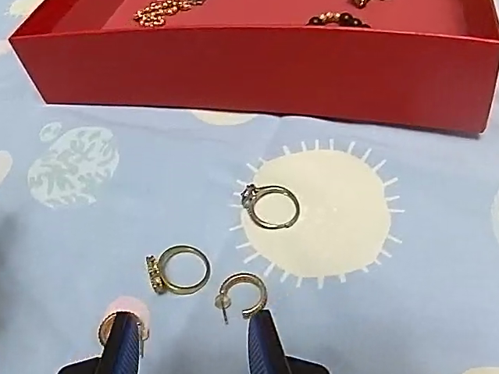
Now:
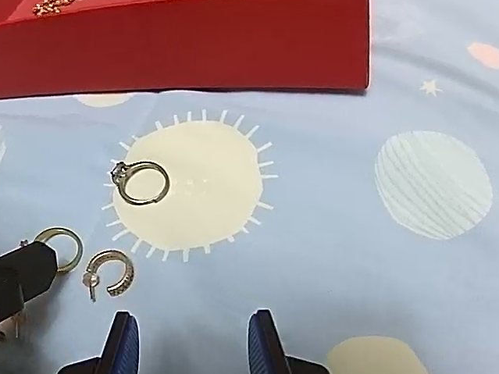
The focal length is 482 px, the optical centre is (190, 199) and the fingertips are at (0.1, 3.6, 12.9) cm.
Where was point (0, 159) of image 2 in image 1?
[114, 168]
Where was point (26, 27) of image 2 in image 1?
[137, 36]
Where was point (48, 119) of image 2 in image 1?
[161, 131]
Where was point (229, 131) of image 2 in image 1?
[357, 163]
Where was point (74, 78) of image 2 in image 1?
[186, 92]
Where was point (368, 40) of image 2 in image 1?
[493, 89]
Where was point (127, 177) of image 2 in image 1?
[256, 200]
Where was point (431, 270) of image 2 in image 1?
out of view
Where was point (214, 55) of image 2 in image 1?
[335, 86]
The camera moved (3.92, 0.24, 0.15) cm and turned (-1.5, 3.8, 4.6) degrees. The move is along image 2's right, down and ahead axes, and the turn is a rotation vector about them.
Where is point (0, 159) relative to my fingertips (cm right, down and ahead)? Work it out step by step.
In image 1: (114, 168)
Lens distortion: too large to triangulate
Estimated depth ≈ 22.1 cm
Right of the camera ≈ -9.2 cm
Down from the camera ≈ -1.9 cm
From the fingertips = (right, down, depth) − fingertips = (-9.2, -1.9, 22.1) − (0.1, 3.6, 12.9) = (-9.3, -5.5, 9.2) cm
Between the fingers? no
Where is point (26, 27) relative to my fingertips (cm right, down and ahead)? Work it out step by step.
In image 1: (137, 36)
Lens distortion: too large to triangulate
Estimated depth ≈ 19.9 cm
Right of the camera ≈ -7.4 cm
Down from the camera ≈ -7.8 cm
From the fingertips = (right, down, depth) − fingertips = (-7.4, -7.8, 19.9) − (0.1, 3.6, 12.9) = (-7.5, -11.4, 7.0) cm
Between the fingers? no
